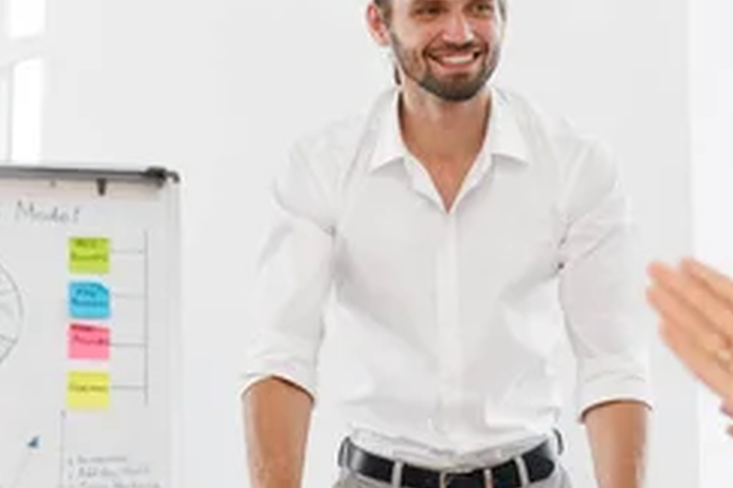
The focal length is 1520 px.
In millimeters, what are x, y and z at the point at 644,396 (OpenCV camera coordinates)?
(431, 236, 2338)

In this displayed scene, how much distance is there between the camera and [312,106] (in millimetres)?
3684

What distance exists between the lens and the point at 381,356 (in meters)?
2.46

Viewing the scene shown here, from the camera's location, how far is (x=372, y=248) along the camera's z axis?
2.49 m

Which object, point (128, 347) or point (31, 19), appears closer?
point (128, 347)

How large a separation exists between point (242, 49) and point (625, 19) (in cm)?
117

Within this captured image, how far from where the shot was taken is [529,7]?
10.6 feet

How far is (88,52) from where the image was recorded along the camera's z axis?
14.3 feet

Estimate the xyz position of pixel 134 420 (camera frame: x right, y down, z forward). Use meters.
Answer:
(-0.43, 0.33, 2.83)

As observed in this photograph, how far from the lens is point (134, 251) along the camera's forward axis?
9.65 ft

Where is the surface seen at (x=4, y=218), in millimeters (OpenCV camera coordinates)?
(-676, -48, 2891)

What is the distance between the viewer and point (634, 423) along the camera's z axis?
2310mm

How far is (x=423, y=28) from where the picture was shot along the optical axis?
7.99 ft

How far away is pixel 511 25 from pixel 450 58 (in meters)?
0.88

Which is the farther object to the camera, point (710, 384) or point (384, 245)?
point (384, 245)

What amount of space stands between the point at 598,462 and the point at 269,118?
1719 mm

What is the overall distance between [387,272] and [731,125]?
0.98m

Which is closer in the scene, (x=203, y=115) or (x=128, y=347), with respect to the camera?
(x=128, y=347)

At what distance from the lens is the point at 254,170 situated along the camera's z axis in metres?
3.81

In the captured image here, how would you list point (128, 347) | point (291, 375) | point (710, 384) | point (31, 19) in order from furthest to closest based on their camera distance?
1. point (31, 19)
2. point (128, 347)
3. point (291, 375)
4. point (710, 384)

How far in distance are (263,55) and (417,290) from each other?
1494mm

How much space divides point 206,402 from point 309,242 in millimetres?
1481

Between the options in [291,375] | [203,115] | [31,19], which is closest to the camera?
[291,375]
